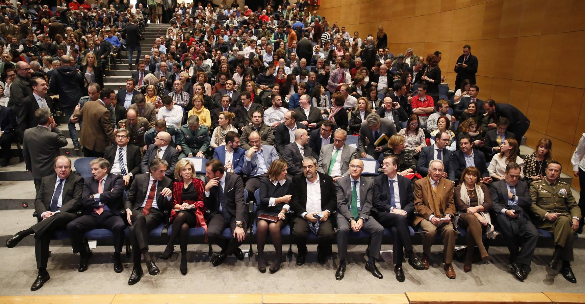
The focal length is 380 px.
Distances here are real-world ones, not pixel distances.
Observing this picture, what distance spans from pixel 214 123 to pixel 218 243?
2.68 metres

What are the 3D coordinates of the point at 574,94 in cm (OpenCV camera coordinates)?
(460, -94, 625)

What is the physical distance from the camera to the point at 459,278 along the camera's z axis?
4176mm

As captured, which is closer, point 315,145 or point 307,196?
point 307,196

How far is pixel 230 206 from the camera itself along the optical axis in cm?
445

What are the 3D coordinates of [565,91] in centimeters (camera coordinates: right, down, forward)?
(460, -103, 646)

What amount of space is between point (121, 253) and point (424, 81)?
21.3 ft

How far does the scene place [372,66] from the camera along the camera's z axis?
404 inches

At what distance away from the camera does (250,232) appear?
438 cm

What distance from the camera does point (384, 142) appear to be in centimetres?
572

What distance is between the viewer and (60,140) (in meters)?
4.97

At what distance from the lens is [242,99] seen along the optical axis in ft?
21.7

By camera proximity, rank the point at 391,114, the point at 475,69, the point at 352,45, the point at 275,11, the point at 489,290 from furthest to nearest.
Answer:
the point at 275,11
the point at 352,45
the point at 475,69
the point at 391,114
the point at 489,290

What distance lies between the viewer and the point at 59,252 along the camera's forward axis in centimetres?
459

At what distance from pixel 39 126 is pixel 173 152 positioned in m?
1.70

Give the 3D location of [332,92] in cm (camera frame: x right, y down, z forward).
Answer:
(88, -132, 849)

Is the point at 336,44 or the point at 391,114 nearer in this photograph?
the point at 391,114

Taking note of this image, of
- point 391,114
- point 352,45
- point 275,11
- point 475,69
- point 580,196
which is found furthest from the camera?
point 275,11

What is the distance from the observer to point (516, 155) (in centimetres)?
516

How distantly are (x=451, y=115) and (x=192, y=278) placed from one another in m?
5.39

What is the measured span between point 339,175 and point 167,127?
8.94 feet

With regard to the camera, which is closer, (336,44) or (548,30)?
(548,30)

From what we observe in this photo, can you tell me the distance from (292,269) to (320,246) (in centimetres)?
40
